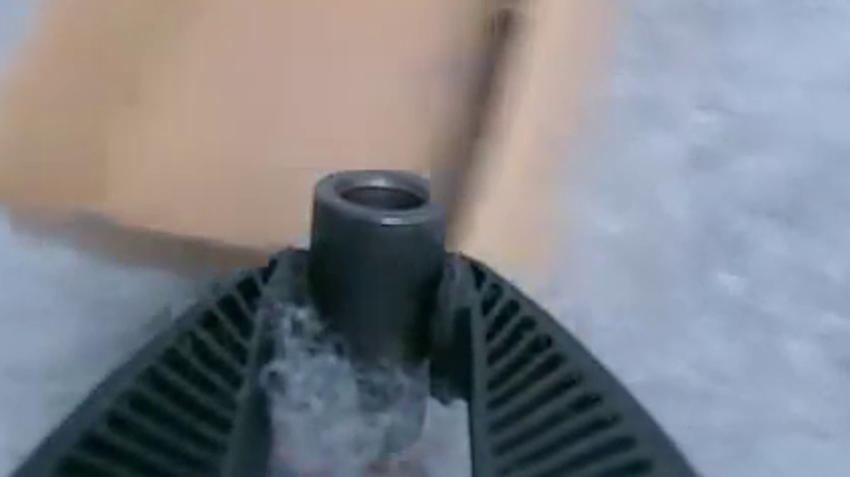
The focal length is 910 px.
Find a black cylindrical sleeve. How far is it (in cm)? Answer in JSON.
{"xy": [372, 237], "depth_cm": 10.9}
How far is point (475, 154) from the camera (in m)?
0.254
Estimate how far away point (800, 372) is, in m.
0.204
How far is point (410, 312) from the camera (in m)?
0.113
